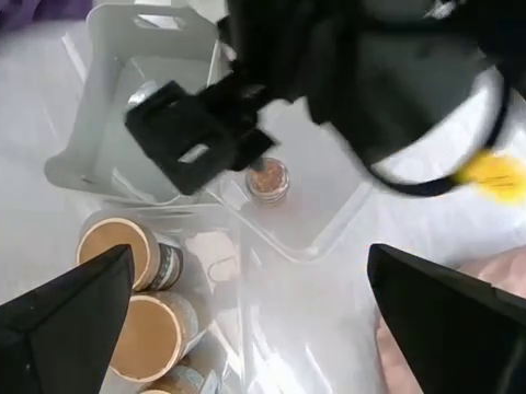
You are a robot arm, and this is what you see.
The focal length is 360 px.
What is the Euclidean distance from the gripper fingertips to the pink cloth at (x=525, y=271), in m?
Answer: About 0.287 m from the pink cloth at (x=525, y=271).
